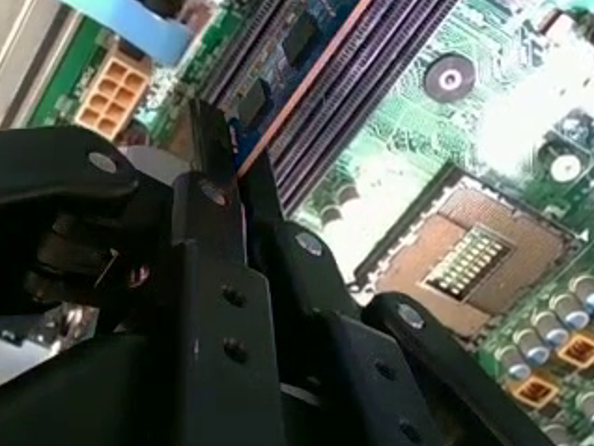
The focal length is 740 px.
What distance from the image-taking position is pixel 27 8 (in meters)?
0.167

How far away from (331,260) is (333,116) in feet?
0.186

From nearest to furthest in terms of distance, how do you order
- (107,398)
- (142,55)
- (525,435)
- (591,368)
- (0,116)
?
1. (107,398)
2. (525,435)
3. (142,55)
4. (0,116)
5. (591,368)

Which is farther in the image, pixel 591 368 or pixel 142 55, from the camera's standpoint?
pixel 591 368

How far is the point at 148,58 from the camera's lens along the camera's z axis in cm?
15.6

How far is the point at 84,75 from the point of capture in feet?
0.543

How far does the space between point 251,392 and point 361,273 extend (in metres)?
0.130

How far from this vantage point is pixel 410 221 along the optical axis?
19.9 centimetres

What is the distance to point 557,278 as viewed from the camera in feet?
0.706

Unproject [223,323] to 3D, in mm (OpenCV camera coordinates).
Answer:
(-9, 11, 85)

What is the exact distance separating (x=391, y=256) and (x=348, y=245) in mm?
12

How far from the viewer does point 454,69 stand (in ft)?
0.581

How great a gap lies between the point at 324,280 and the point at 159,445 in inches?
2.07

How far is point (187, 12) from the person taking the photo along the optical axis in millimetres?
148

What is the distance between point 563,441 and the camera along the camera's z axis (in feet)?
0.816

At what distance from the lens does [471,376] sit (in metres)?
0.116

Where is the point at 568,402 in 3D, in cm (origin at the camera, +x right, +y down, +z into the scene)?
(8.2, 5.4, 24.3)

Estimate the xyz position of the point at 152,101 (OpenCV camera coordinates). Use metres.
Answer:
(-0.034, -0.028, 0.168)

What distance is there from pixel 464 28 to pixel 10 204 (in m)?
0.119

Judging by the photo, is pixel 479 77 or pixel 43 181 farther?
pixel 479 77

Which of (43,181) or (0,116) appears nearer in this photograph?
(43,181)

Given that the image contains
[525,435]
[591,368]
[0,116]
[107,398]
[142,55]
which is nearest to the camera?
[107,398]
